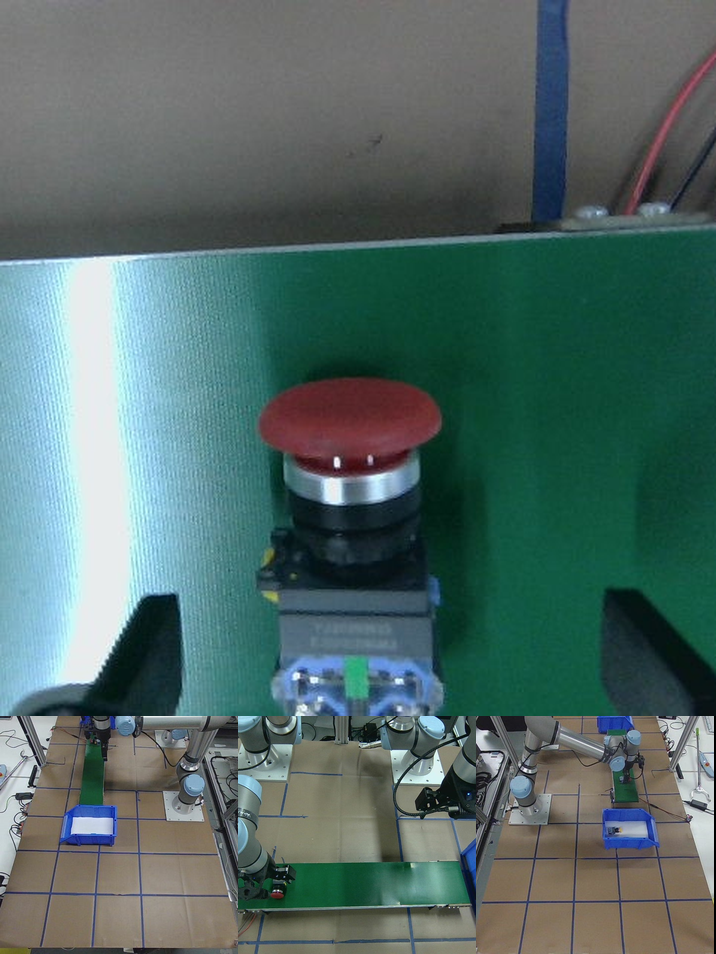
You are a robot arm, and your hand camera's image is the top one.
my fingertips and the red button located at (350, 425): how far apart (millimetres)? 48 millimetres
